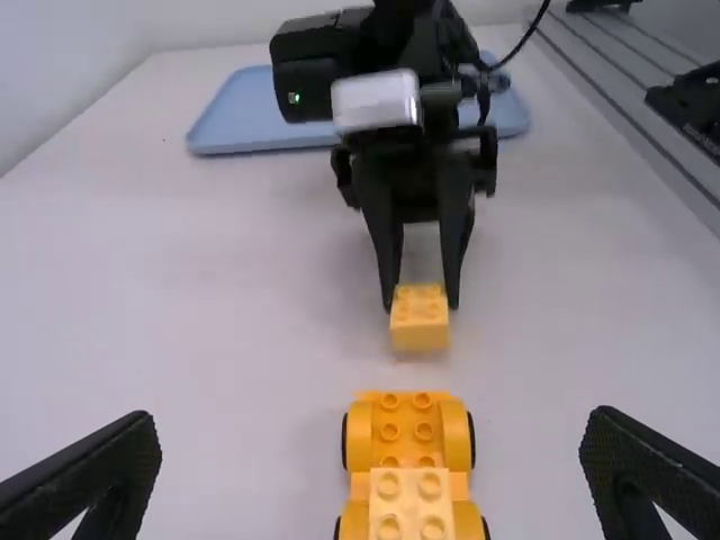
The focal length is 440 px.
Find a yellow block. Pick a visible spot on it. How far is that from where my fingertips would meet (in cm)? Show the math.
Where the fingertips would meet: pixel (371, 433), depth ≈ 9.5 cm
Yellow block: pixel (419, 314), depth ≈ 24.4 cm
Forward = object depth - fingertip depth = 24.4 - 9.5 = 14.9 cm
Right of the fingertips ≈ 2.7 cm
Down from the fingertips ≈ -1.2 cm
Distance = √(forward² + right² + down²) = √(14.9² + 2.7² + (-1.2)²) = 15.2 cm
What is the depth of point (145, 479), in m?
0.09
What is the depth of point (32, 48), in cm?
55.7
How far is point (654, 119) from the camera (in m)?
0.42
